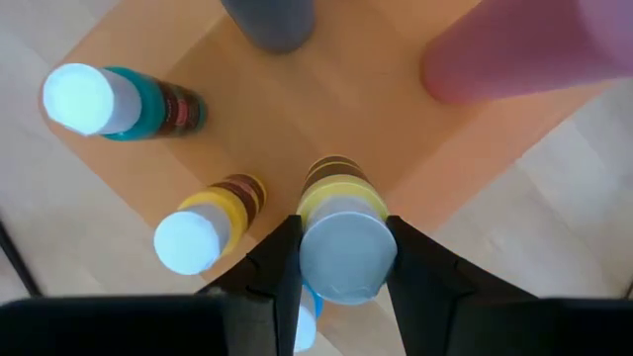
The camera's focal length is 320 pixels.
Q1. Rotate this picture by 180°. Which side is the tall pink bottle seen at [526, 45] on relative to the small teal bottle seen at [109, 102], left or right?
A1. left

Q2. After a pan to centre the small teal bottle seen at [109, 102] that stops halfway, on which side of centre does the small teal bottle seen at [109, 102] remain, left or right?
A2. left

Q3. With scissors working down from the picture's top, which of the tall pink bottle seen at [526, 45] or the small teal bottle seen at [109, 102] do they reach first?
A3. the tall pink bottle

